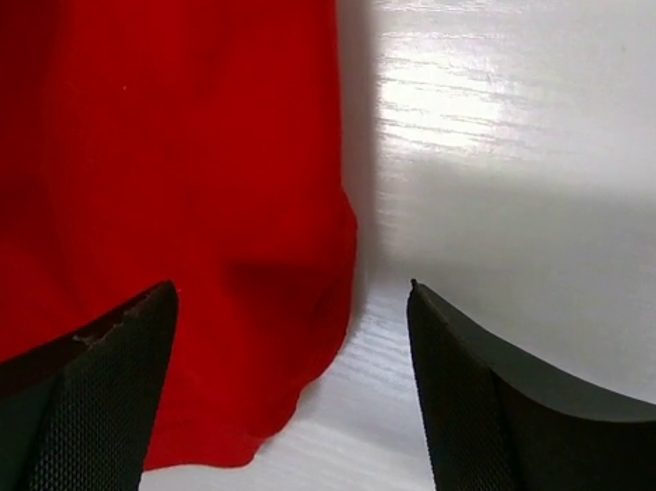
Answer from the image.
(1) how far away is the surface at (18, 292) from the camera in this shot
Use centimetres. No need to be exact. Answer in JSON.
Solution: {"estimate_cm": 20}
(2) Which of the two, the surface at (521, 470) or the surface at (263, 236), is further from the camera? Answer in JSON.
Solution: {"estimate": "surface at (263, 236)"}
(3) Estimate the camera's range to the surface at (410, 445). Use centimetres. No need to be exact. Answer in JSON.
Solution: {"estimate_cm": 17}
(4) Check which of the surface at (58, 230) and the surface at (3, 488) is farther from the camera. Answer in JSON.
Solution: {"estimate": "surface at (58, 230)"}
